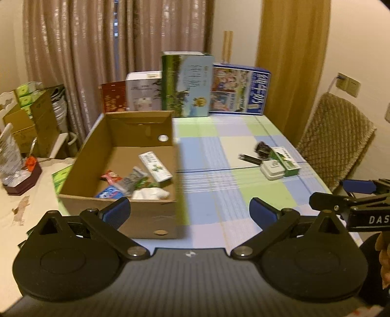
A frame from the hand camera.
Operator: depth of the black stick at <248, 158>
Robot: 56 centimetres
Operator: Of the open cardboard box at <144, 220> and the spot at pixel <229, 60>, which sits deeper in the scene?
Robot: the spot at pixel <229, 60>
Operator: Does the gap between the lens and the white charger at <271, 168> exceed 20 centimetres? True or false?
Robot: true
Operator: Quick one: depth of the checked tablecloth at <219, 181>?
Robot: 49 centimetres
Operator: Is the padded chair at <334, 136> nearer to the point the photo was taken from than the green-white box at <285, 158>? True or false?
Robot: false
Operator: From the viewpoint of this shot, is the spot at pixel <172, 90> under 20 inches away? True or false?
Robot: false
